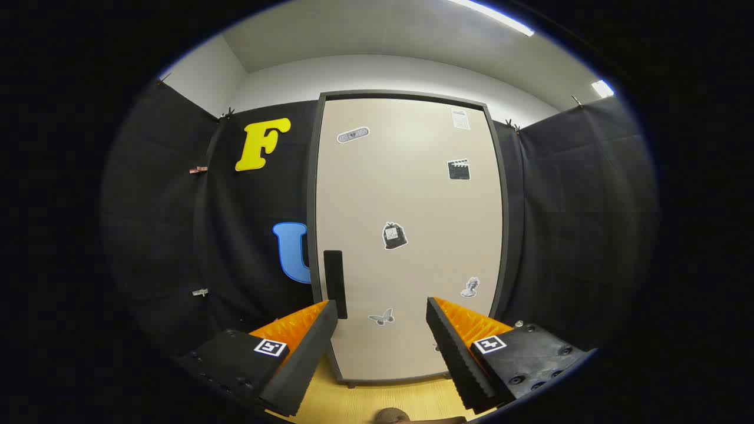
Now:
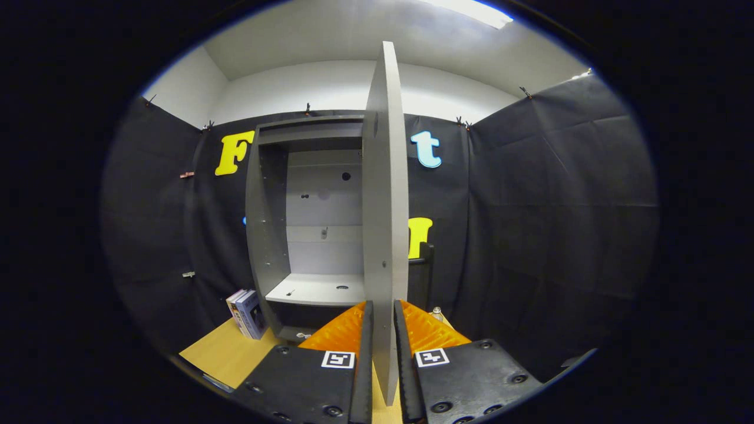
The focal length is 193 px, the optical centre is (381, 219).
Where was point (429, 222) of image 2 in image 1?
hidden
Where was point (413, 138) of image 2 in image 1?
hidden
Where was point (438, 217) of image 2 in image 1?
hidden
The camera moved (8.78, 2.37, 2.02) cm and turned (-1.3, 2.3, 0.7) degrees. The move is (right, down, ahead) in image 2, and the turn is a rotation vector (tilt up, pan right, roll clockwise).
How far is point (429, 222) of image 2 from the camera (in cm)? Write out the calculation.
Same point in image 1: hidden, so can't triangulate
Depth ≈ 39.8 cm
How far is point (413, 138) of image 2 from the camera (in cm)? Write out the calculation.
Same point in image 1: hidden, so can't triangulate
Depth ≈ 39.1 cm
